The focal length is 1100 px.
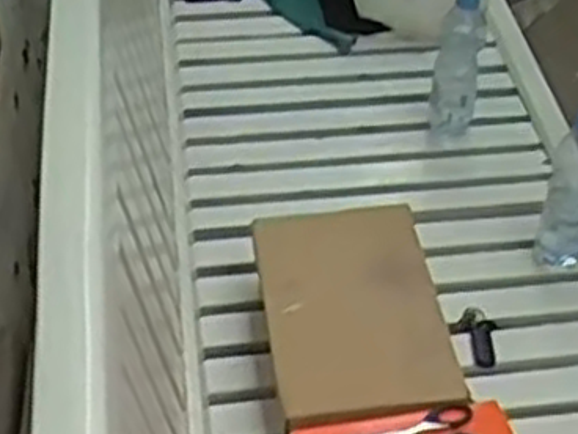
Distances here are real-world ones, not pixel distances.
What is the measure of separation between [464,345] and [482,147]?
490mm

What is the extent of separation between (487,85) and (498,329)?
0.607 meters

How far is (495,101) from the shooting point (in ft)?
6.043

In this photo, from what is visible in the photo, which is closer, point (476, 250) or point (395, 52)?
point (476, 250)

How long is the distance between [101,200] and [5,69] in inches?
33.06

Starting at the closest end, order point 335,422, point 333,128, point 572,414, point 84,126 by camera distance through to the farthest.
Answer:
point 84,126
point 335,422
point 572,414
point 333,128

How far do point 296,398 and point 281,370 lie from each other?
36mm

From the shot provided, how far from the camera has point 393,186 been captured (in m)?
1.809

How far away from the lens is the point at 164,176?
1.348m

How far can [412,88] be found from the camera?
1.821 meters

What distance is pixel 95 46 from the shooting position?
1000mm

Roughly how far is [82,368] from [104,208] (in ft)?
0.582

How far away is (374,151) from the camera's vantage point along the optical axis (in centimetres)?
184.9

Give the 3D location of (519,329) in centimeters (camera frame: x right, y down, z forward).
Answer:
(30.0, 14.7, 142.6)

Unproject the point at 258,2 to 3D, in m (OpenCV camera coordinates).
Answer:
(-0.056, -0.395, 2.032)

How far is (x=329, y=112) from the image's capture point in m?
1.920

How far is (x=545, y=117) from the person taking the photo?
172.1 centimetres

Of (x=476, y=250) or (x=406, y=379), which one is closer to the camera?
(x=406, y=379)

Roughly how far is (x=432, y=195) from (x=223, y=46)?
1.813 feet

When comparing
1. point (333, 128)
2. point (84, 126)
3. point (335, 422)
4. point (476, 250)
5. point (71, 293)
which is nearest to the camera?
point (71, 293)

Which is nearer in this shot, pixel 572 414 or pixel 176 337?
pixel 176 337

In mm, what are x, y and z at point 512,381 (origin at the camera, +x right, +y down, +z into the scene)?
(279, 205, 1363)

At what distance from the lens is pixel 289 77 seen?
198.2cm
